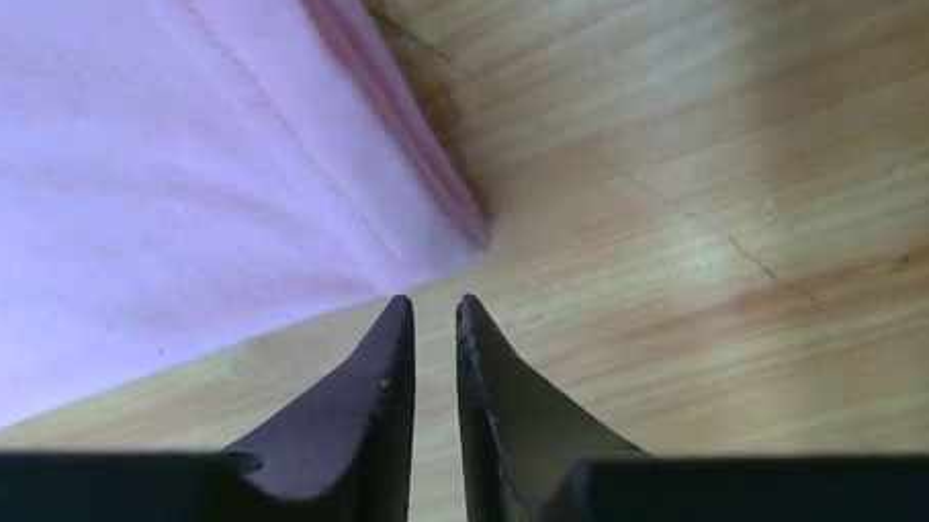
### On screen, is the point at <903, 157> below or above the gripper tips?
above

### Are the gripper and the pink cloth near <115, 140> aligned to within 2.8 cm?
no

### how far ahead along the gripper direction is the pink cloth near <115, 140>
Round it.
0.02 m

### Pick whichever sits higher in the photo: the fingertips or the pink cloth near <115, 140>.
the pink cloth near <115, 140>

